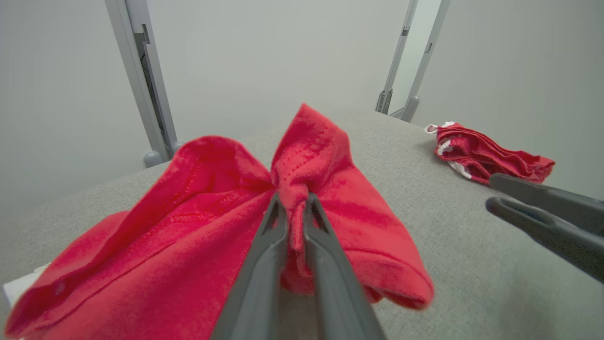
### What distance separates point (64, 80) from the camera? Use a full sentence.
The depth of point (64, 80) is 40.0 cm.

### Could you estimate how far point (405, 157) is from the camera? Use a full sentence.
The camera sees point (405, 157) at a depth of 42.5 cm.

### Does point (80, 226) appear closer to the camera than point (395, 325) in this picture? (yes/no)
no

### Can you tell me which is farther away, point (422, 211) or point (218, 59)? Use a full sentence.
Of the pair point (422, 211) and point (218, 59), the one farther out is point (218, 59).

### How far away from the viewer does point (58, 239) sit? Use a full sentence.
Looking through the camera, point (58, 239) is about 19.6 cm away.

